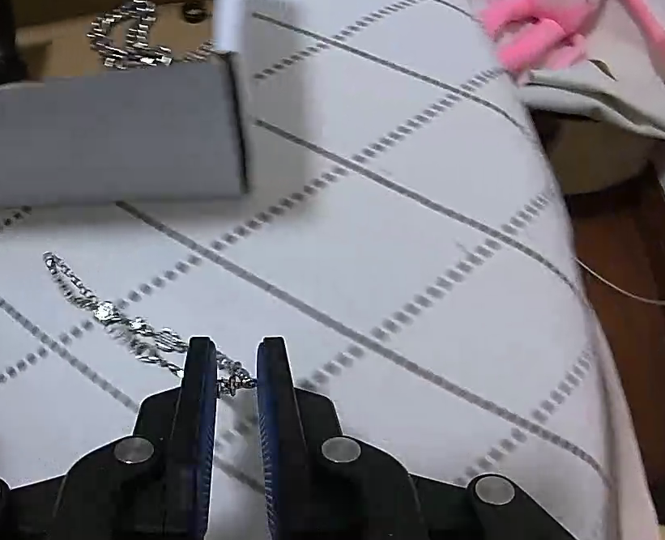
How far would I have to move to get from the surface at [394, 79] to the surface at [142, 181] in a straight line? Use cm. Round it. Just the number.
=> 11
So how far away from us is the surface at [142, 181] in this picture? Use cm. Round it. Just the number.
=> 16
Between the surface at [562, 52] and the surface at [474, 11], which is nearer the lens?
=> surface at [474, 11]
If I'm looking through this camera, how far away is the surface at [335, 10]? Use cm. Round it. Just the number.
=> 22
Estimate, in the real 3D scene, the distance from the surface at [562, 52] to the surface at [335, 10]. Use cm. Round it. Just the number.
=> 49
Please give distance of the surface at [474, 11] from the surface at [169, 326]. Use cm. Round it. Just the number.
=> 21
